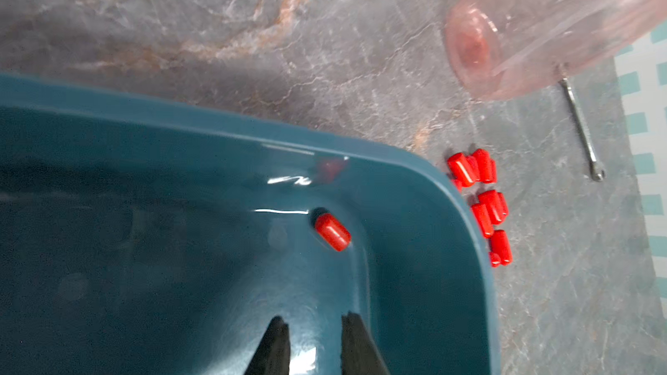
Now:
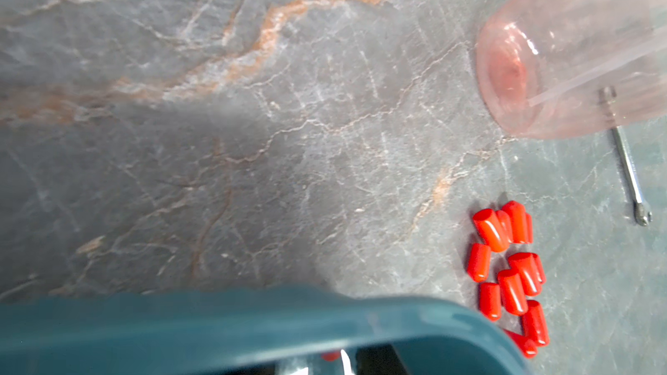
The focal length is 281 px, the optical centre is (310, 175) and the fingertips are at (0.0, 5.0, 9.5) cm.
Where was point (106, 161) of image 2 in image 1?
[181, 97]
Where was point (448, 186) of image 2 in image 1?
[426, 135]
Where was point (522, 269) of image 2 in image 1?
[488, 202]
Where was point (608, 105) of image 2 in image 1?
[558, 68]
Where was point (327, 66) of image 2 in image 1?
[329, 37]
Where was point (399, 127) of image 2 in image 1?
[385, 87]
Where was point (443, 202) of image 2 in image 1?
[423, 147]
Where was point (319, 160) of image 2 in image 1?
[326, 108]
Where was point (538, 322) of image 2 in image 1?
[502, 244]
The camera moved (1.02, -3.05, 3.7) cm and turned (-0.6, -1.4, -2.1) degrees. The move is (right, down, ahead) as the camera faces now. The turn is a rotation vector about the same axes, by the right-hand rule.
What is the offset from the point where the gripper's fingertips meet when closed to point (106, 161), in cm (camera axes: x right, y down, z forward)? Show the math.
In image 1: (181, 97)
Lens distortion: small
Without the rotation = (181, 97) rotated by (0.6, 1.4, 2.1) degrees = (192, 90)
Parallax in x = 192 - 106 = 86 px
Pixels from centre = 192 - 310 = -118 px
Depth = (focal length * move right - pixels from centre * move ahead) / parallax = (281 * 1.02 - (-118) * 3.7) / 86 = (286.62 - (-436.6)) / 86 = 723.22 / 86 = 8.4 cm
Right of the camera = (x - centre x) * depth / focal length = (106 - 310) * 8.4 / 281 = -6.1 cm
Down from the camera = (y - centre y) * depth / focal length = (161 - 175) * 8.4 / 281 = -0.4 cm
From the fingertips = (right, down, depth) - fingertips = (-6.1, -0.4, 8.4) - (0.0, 5.0, 9.5) = (-6.1, -5.4, -1.1) cm
Is that point where the fingertips would close? no
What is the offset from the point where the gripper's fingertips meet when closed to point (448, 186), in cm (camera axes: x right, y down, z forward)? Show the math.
In image 1: (426, 135)
Lens distortion: small, but non-square pixels can throw off triangulation
Depth by eye ≈ 15.1 cm
Right of the camera = (x - centre x) * depth / focal length = (448 - 310) * 15.1 / 281 = 7.4 cm
Down from the camera = (y - centre y) * depth / focal length = (186 - 175) * 15.1 / 281 = 0.6 cm
From the fingertips = (right, down, depth) - fingertips = (7.4, 0.6, 15.1) - (0.0, 5.0, 9.5) = (7.4, -4.4, 5.6) cm
Is that point where the fingertips would close? no
